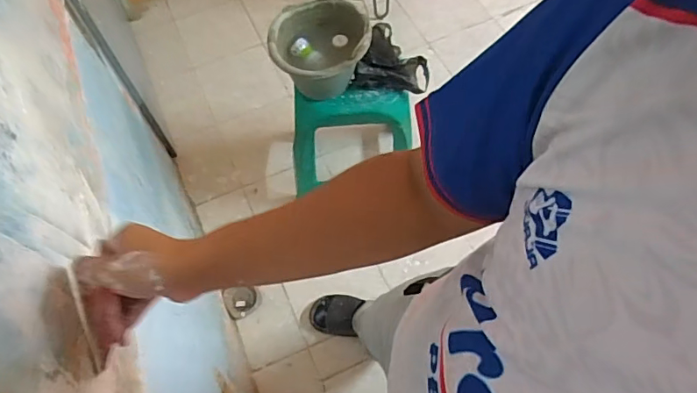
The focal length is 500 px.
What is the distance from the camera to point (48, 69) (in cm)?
80.3

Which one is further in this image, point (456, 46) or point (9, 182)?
point (456, 46)

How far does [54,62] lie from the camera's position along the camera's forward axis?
2.765 ft

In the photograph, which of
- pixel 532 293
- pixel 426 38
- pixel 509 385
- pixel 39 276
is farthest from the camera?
pixel 426 38

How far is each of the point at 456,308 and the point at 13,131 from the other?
1.710ft

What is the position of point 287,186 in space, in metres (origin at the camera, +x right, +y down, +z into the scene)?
(-0.216, -0.036, 1.734)

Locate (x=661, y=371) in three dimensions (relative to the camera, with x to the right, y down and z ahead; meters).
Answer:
(0.118, 0.066, 0.194)

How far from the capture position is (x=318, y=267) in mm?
474

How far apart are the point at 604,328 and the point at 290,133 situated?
5.734 ft

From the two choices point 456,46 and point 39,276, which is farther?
point 456,46

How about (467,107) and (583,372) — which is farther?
(467,107)

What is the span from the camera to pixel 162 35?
196.6 cm

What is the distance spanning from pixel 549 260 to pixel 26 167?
55.9 cm

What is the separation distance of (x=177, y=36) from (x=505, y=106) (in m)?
1.934

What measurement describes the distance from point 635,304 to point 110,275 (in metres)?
0.405

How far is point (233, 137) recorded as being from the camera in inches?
74.58

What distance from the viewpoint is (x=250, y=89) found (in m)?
1.934

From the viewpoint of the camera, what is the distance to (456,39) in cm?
198.9

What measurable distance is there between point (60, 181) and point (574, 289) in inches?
25.14

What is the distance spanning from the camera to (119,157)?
1.019m

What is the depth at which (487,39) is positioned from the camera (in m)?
2.007

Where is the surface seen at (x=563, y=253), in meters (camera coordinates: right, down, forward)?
(0.100, 0.027, 0.237)

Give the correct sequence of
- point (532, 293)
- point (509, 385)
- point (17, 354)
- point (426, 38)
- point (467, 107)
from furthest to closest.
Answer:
point (426, 38), point (17, 354), point (467, 107), point (509, 385), point (532, 293)
